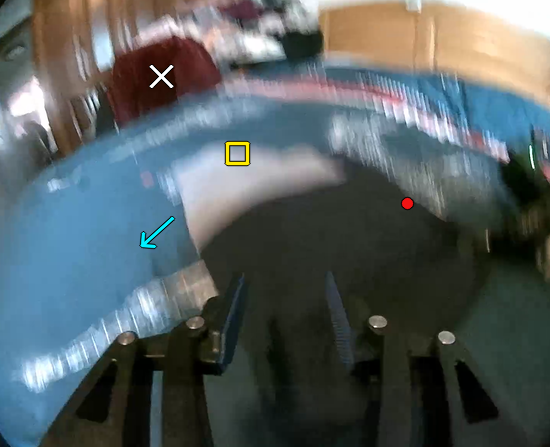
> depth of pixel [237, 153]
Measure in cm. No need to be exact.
Maybe 47 cm.
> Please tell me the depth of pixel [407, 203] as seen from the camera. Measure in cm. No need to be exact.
Roughly 29 cm.
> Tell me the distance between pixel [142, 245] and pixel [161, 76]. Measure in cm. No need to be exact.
It's about 130 cm.
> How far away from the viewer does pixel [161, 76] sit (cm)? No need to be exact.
The depth is 109 cm.
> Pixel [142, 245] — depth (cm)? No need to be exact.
It's roughly 29 cm from the lens.
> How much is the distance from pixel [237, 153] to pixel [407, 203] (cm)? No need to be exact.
About 33 cm.
